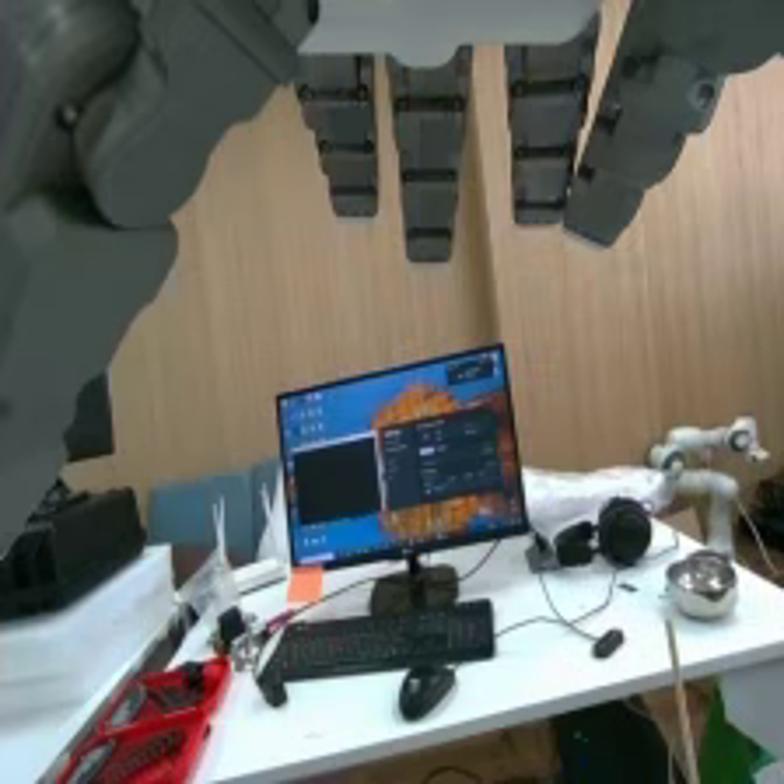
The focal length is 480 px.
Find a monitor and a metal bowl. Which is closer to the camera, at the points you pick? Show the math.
Monitor: pixel (411, 460), depth: about 110.3 cm
Metal bowl: pixel (705, 586), depth: about 81.5 cm
Comparison: 81.5 < 110.3
Closer to the camera: metal bowl
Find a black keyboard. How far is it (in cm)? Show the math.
Pixel: (460, 631)
Edge pixels: (276, 654), (491, 629)
Span in pixels = sqrt((491 - 276)^2 + (654 - 629)^2) = 216 px
Real span: about 43.0 cm
Distance from the camera = focal length * real span / span in pixels = 480 * 43.0 / 216 = 95.6 cm
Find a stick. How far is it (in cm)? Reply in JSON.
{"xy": [687, 740], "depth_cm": 36.3}
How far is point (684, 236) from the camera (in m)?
2.817
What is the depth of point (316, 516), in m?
1.121
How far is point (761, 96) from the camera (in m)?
2.850
